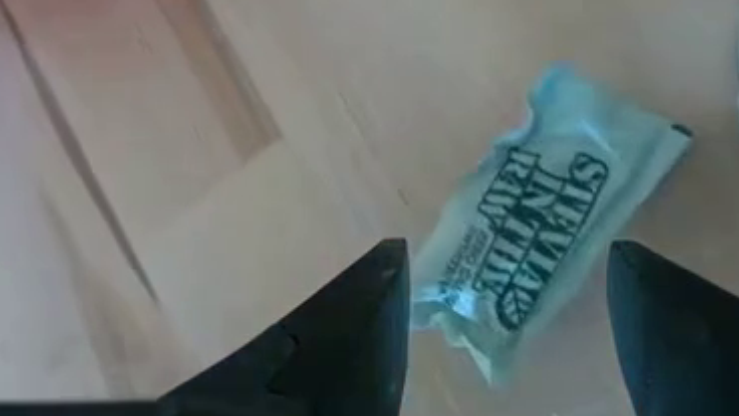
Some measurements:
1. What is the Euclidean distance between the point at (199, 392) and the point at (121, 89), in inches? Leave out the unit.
4.1
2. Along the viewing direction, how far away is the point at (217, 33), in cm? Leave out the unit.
14.0
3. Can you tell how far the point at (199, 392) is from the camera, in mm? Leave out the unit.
63
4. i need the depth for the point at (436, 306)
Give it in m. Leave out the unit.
0.118
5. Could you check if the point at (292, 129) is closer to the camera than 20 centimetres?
Yes
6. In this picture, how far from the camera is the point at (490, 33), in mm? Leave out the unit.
118
